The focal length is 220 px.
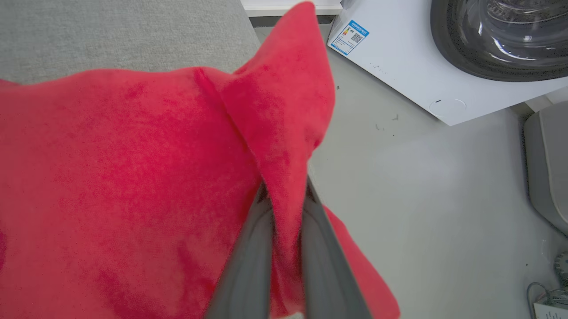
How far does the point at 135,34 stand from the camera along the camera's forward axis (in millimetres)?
160

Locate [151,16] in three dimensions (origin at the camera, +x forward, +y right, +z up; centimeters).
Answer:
(17.0, -10.6, 11.3)

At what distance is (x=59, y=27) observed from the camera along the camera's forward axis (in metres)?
0.14

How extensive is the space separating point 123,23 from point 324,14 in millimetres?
692

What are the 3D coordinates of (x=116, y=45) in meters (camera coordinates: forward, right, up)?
(0.152, -0.120, 0.081)

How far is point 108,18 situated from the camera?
0.15 metres

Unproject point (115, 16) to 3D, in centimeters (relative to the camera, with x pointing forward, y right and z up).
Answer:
(15.8, -12.7, 10.6)

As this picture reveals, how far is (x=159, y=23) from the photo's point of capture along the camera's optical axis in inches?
6.74

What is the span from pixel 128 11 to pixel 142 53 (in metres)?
0.04

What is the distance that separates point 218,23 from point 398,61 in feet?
2.36

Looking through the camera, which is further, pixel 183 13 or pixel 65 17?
pixel 183 13

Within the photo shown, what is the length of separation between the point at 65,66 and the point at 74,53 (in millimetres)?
11

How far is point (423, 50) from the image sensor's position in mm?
657

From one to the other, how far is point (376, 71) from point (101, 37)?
83.2cm

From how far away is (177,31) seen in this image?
0.18 metres

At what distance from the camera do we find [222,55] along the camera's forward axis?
0.627 ft

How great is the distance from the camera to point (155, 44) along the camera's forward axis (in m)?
0.17

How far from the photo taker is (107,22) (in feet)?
0.50

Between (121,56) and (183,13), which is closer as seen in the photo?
(121,56)
